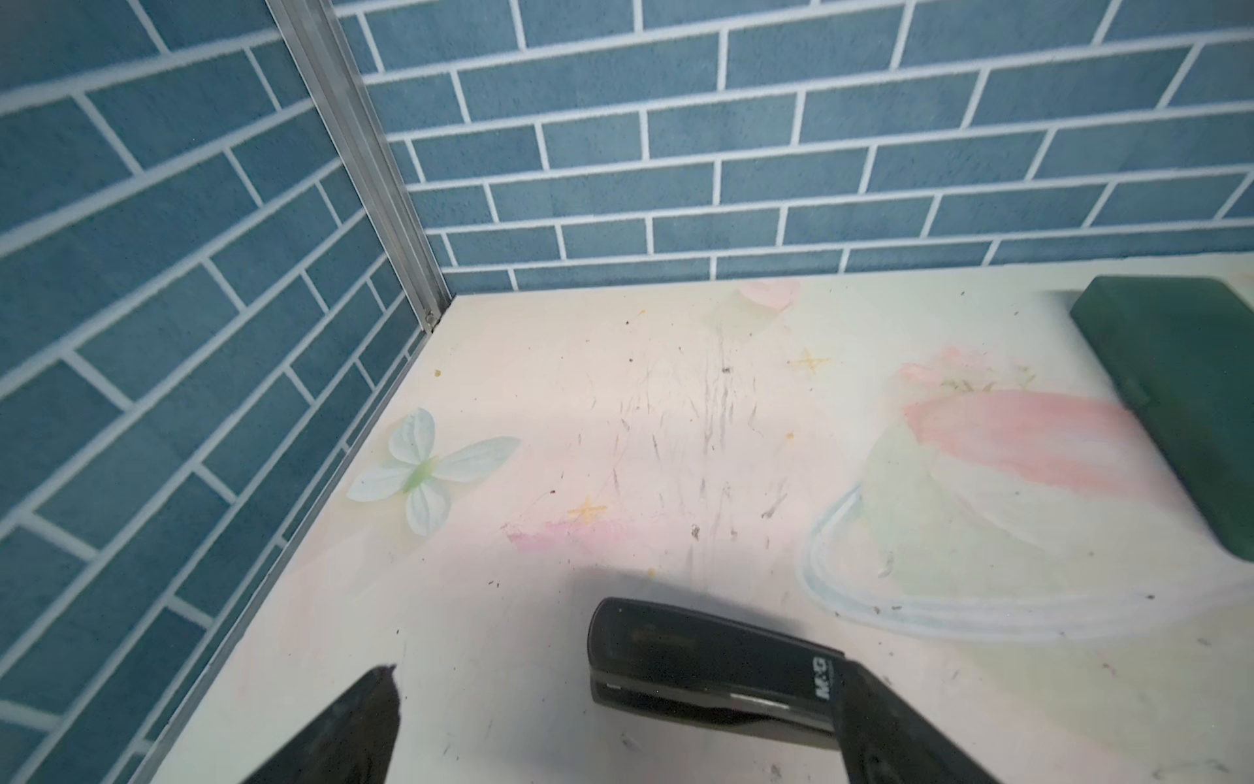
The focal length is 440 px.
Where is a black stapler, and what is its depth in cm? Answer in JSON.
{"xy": [681, 665], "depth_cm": 16.2}
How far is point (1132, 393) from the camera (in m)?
0.261
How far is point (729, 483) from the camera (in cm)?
26.2
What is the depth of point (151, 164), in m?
0.256
